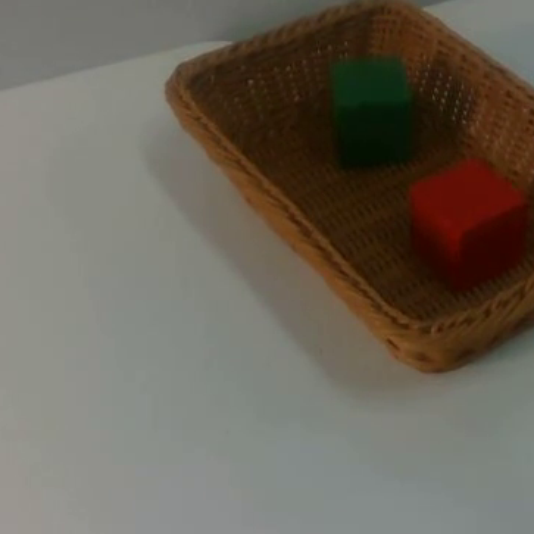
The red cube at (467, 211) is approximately 2.8 inches in width.
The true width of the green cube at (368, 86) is 1.9 inches.
